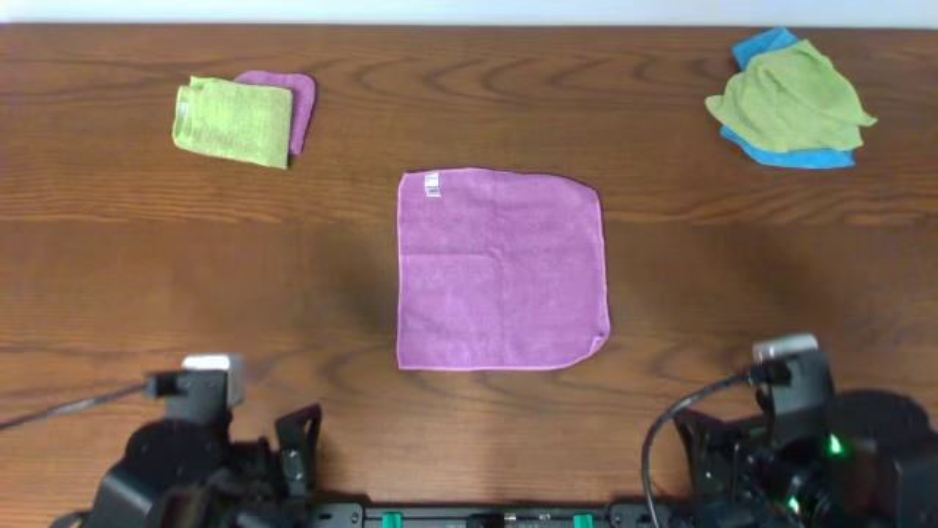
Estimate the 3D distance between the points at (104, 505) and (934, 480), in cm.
48.1
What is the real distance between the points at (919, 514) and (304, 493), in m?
0.43
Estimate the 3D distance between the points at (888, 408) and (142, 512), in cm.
45.1
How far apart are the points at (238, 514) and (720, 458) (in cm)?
46.6
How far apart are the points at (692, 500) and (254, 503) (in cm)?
44.6
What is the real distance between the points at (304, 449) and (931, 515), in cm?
42.7
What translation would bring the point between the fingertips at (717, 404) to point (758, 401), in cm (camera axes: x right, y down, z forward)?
4.1, -0.1, 0.8
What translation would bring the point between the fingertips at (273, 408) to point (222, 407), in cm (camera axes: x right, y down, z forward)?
-4.6, -0.2, -0.4
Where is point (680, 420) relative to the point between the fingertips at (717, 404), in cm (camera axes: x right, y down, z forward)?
-4.1, 0.9, -2.3
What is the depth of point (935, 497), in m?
0.39
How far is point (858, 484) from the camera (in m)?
0.41
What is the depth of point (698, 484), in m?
0.54
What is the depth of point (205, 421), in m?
0.44
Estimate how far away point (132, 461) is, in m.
0.39
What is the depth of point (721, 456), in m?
0.53
